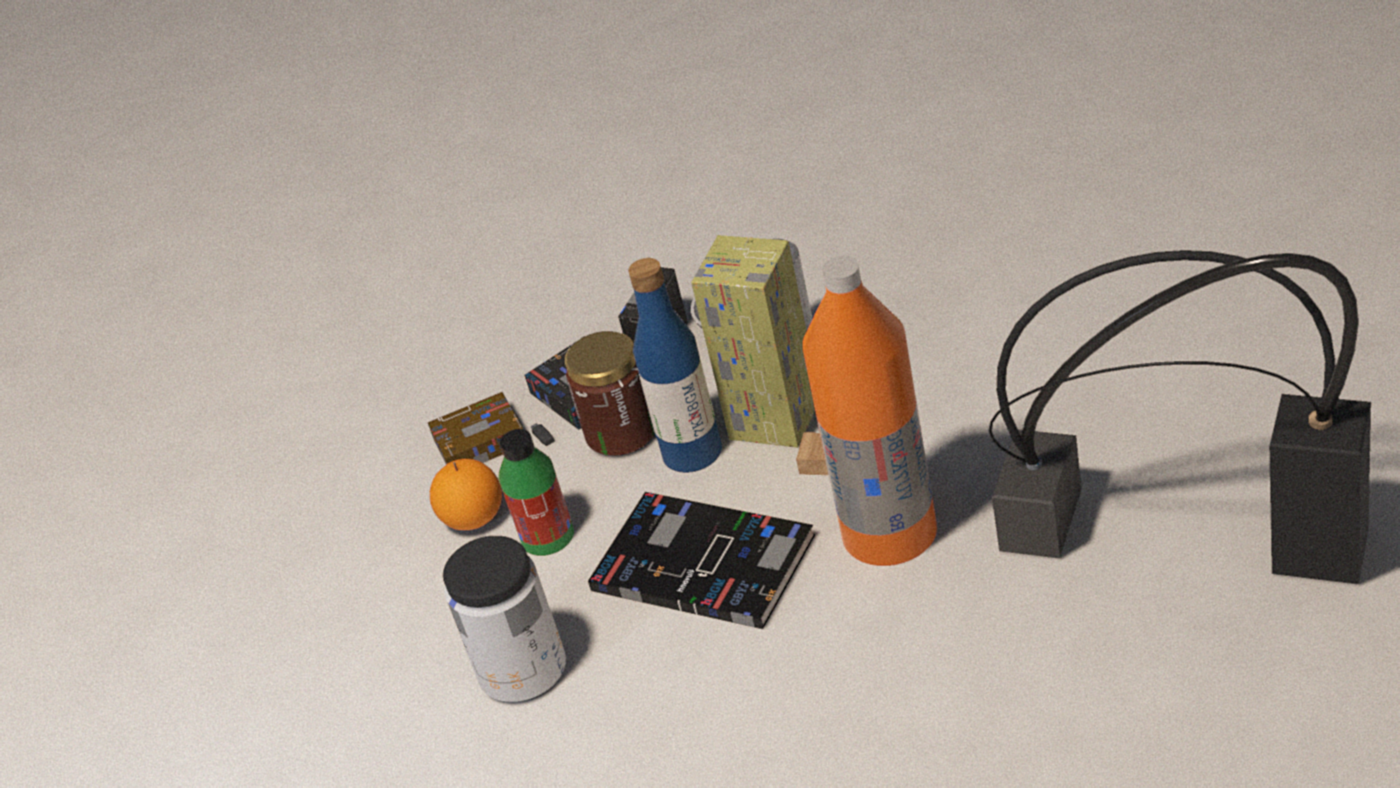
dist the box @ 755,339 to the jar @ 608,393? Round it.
16 cm.
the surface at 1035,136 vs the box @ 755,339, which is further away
The surface at 1035,136.
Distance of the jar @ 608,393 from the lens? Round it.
204 cm.
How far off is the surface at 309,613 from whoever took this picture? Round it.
202 cm.
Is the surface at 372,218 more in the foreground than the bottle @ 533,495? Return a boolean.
False
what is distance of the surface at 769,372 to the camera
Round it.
201 cm.
